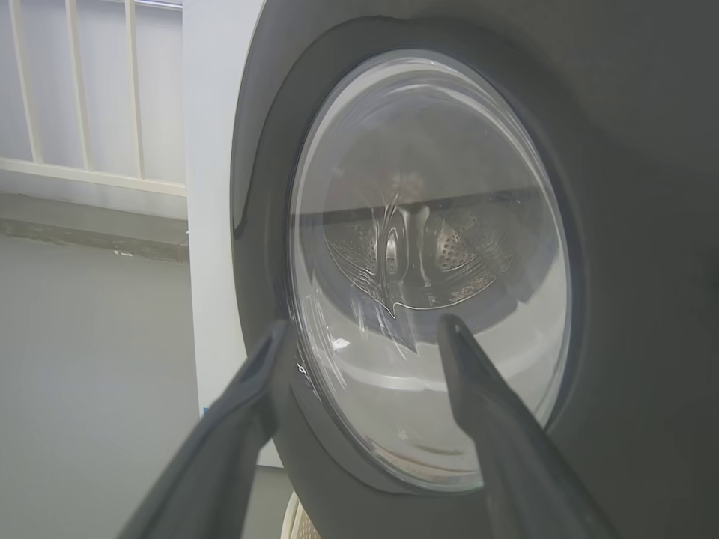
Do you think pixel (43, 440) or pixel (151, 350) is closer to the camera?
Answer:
Pixel (43, 440)
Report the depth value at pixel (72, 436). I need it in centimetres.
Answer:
62.2 cm
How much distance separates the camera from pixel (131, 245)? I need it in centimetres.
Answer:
124.2 cm
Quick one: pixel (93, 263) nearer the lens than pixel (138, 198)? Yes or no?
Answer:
Yes
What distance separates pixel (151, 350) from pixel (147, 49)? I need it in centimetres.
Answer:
85.6 cm
